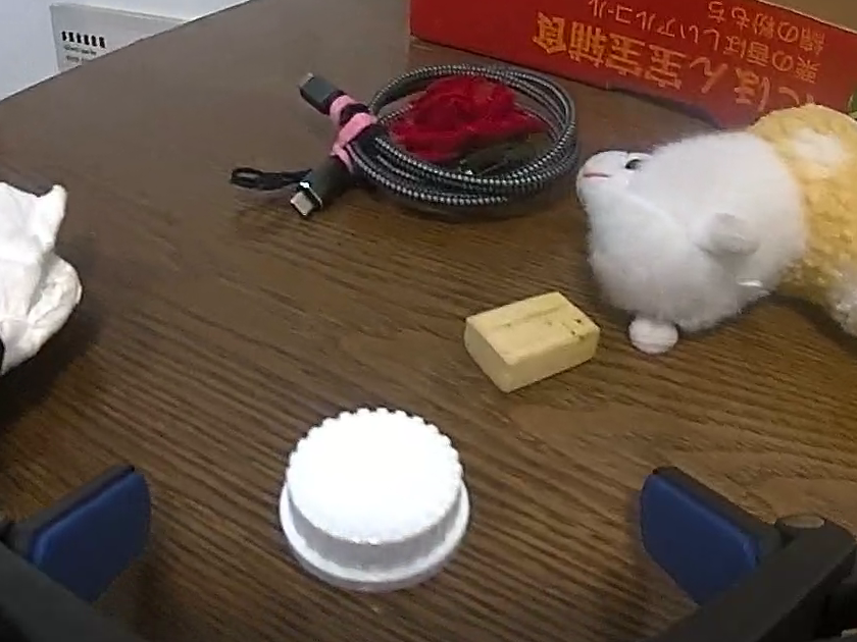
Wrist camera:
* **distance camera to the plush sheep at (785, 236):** 19.4 cm
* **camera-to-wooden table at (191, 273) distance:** 23.6 cm
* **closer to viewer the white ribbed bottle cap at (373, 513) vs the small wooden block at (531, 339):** the white ribbed bottle cap
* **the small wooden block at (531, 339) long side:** 3.4 cm
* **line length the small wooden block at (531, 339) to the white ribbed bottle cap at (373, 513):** 7.0 cm
